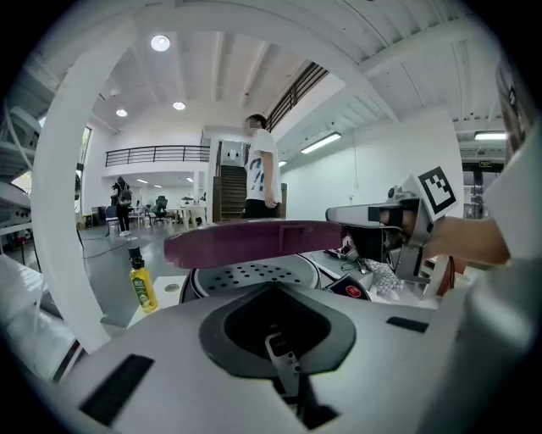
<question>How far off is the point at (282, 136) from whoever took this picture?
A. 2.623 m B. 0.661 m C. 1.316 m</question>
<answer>A</answer>
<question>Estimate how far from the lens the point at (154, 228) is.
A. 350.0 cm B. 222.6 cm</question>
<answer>A</answer>
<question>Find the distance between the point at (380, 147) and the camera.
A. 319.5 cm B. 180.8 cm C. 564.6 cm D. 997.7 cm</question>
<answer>B</answer>
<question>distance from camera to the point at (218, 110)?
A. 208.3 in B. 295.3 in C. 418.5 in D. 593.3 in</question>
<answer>A</answer>
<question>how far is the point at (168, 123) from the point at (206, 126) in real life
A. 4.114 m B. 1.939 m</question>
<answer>B</answer>
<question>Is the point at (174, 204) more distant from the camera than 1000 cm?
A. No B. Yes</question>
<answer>A</answer>
